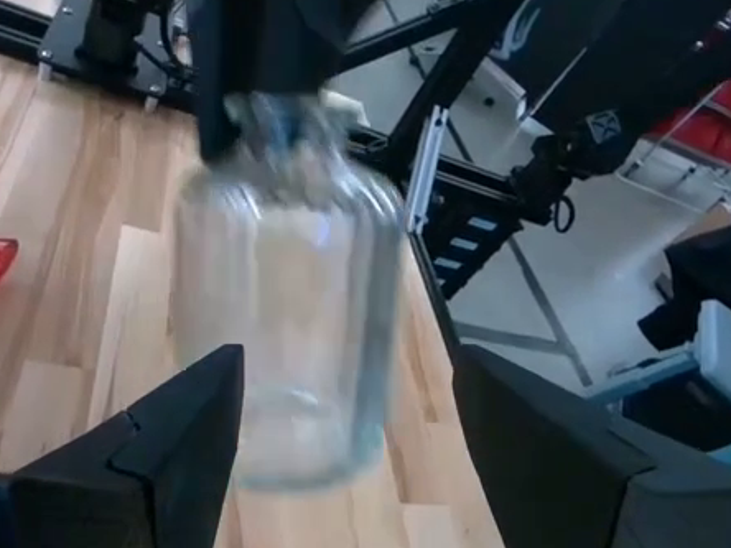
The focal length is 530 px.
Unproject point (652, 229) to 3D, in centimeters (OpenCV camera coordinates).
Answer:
(207.1, -32.3, 410.5)

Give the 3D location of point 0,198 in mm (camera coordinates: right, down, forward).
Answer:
(-285, -59, 387)

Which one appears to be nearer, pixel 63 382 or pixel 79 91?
pixel 63 382

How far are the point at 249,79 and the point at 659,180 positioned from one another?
530.9 cm

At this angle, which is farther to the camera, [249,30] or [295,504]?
[295,504]

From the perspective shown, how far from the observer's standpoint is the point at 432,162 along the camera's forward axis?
66.6 centimetres

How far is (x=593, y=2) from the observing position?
367.6cm

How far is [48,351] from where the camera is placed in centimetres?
32.8

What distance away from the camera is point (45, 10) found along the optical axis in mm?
567

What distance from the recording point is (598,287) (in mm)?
3028

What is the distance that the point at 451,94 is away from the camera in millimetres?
648

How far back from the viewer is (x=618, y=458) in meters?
0.066

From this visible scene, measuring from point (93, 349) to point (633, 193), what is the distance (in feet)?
15.715

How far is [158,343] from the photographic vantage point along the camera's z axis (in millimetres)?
376

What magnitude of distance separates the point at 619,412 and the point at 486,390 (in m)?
1.312

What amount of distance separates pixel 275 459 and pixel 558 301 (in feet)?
8.956

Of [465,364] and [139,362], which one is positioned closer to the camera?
[465,364]

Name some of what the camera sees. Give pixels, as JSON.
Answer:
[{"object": "clear vase", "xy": [292, 331]}]
